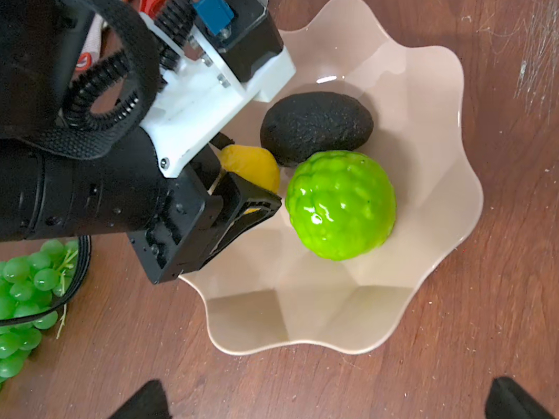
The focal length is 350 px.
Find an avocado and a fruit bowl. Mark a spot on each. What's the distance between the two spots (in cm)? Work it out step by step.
Avocado: pixel (314, 122), depth ≈ 26.5 cm
Fruit bowl: pixel (279, 297), depth ≈ 26.8 cm
Offset in the image plane ≈ 12.7 cm
Depth offset = 26.8 - 26.5 = 0.3 cm
Total distance = √(offset in the image plane² + depth offset²) = √(12.7² + 0.3²) = 12.7 cm
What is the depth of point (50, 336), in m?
0.360
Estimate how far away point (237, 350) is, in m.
0.225
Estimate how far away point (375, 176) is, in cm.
23.4
